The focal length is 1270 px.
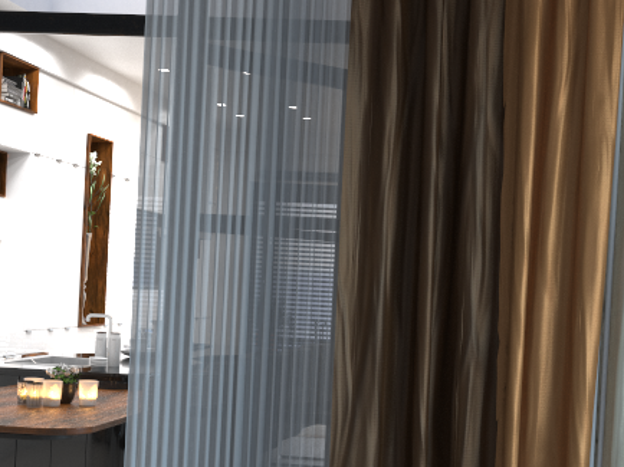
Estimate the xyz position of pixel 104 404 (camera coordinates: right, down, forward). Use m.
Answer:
(-1.04, 0.87, 6.49)

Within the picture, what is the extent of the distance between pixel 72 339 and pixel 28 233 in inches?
56.0

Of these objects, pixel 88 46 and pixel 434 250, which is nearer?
pixel 434 250

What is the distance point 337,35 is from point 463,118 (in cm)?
39

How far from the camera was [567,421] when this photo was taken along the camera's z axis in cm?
290

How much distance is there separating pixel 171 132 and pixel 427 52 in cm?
67

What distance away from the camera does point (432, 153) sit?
295 centimetres

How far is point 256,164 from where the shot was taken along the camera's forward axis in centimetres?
316

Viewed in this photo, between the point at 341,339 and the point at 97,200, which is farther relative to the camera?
the point at 97,200

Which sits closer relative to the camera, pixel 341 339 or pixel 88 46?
pixel 341 339

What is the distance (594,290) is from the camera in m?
2.90

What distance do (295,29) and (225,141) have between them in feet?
1.06

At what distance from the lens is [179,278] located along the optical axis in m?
3.18

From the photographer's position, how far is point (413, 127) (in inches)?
119

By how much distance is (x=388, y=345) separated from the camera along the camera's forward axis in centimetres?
297

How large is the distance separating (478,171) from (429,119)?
168 millimetres

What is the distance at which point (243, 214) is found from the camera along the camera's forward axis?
316 centimetres

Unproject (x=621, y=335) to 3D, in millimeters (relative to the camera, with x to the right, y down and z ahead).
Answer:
(724, 238, 2928)

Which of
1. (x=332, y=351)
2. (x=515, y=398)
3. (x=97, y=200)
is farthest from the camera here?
(x=97, y=200)

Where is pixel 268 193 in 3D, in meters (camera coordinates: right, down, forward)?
(-0.11, -0.10, 3.15)

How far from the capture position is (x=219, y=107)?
3186 mm

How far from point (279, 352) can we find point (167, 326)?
0.29 metres

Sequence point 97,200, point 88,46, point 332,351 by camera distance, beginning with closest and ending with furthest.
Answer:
point 332,351 < point 88,46 < point 97,200
